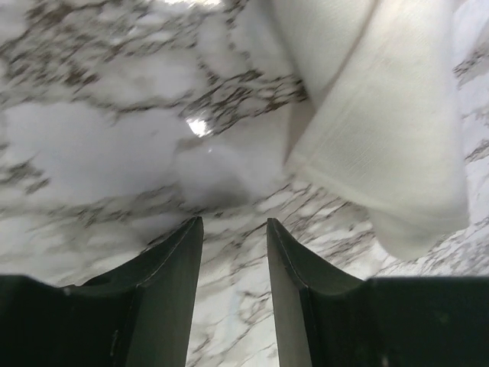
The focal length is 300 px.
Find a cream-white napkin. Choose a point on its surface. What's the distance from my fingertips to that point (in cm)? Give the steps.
Where the fingertips would meet: pixel (233, 225), depth ~ 14.9 cm
Cream-white napkin: pixel (380, 141), depth ~ 12.5 cm
Forward = object depth - fingertip depth = 12.5 - 14.9 = -2.4 cm
Right of the fingertips ~ 6.3 cm
Down from the fingertips ~ -3.8 cm
Straight-line distance = sqrt(forward**2 + right**2 + down**2) = sqrt((-2.4)**2 + 6.3**2 + (-3.8)**2) = 7.7 cm
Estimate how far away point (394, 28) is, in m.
0.09
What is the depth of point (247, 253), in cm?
18.4
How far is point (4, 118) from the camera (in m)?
0.09
